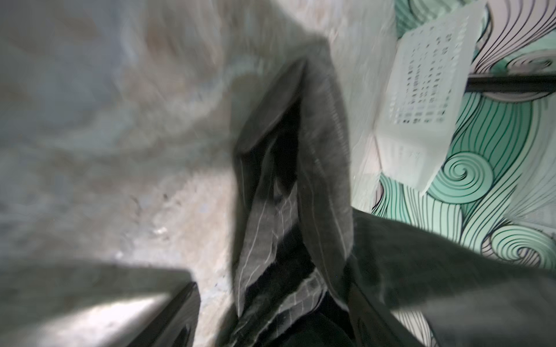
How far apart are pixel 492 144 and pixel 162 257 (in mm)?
759

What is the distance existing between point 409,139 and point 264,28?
313 mm

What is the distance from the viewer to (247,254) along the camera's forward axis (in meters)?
0.115

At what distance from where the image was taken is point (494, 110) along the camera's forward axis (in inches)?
20.45

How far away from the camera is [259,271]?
0.408 ft

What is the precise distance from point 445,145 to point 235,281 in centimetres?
32.8

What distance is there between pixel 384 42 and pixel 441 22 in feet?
0.387

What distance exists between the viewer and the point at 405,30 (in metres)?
0.369

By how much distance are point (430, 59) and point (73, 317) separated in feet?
1.526

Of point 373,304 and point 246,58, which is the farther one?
point 246,58

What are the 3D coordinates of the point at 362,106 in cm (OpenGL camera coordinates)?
(12.0, 8.9, -28.1)

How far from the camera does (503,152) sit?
51.0 centimetres

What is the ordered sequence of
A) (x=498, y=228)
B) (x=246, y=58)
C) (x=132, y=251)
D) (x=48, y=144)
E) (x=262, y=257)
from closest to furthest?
(x=48, y=144)
(x=132, y=251)
(x=246, y=58)
(x=262, y=257)
(x=498, y=228)

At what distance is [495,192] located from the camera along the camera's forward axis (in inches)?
20.33

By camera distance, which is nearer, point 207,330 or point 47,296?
point 47,296

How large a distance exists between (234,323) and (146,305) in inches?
2.94

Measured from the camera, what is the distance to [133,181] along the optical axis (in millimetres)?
66

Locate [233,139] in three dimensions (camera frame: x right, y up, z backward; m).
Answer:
(-0.023, 0.016, -0.098)

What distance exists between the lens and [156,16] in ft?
0.210

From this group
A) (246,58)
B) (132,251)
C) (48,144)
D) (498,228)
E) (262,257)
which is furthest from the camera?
(498,228)

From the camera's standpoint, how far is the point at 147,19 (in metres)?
0.062

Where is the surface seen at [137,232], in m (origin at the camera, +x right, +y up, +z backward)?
(-0.051, -0.020, -0.070)

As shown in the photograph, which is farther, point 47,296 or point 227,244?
point 227,244
